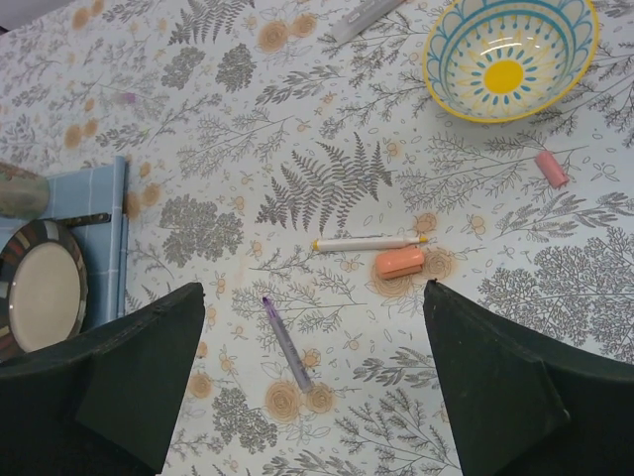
Input: How much jaw opening does the orange pen cap at 403,262 require, in m?
Output: 0.023 metres
Input: What would a ruler say the orange pen cap at 403,262 is, lengthwise, in m?
Output: 0.044 metres
Input: What's the depth to the small pink cap at 549,166, in m?
Output: 0.318 metres
